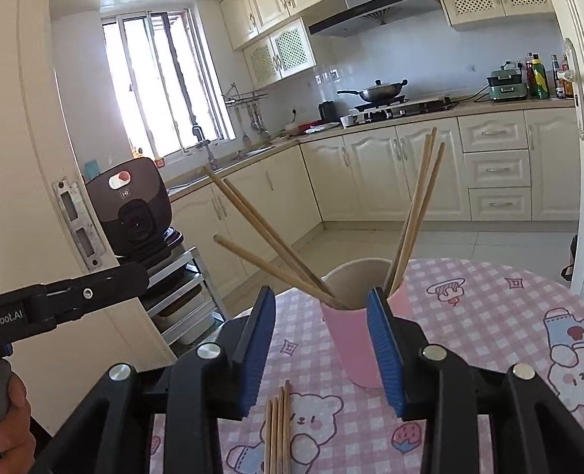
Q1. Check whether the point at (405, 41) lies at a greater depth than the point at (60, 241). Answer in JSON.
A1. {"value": true}

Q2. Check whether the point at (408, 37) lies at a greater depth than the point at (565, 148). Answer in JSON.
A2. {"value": true}

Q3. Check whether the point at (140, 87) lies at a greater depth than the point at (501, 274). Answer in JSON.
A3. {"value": true}

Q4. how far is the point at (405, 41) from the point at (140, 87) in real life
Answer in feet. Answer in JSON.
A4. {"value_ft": 6.7}

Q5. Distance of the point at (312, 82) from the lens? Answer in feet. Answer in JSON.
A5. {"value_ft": 8.2}

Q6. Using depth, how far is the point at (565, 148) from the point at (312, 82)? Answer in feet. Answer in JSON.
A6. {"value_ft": 7.0}

